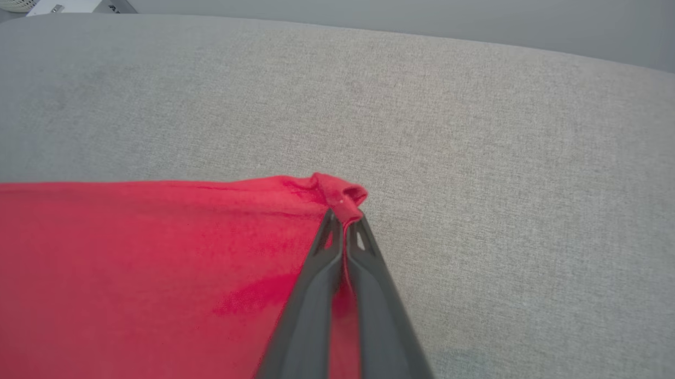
- Depth of the surface at <572, 286> from the viewer? Answer in cm.
= 18.1
- So how far away from us is the surface at <529, 72> in this picture? Answer in cm.
= 24.4
- What depth does the camera see the surface at <452, 312> at? Answer in cm.
= 18.3
- What is the Euclidean distance between the surface at <572, 286> and the surface at <452, 312>? Answer in cm.
= 8.5
- depth of the surface at <422, 234>
Answer in cm.
= 19.9
- The surface at <409, 214> is how far from the surface at <529, 72>? Answer in cm.
= 18.0
- The surface at <289, 90> to the surface at <422, 234>, how far? Answer in cm.
= 17.6
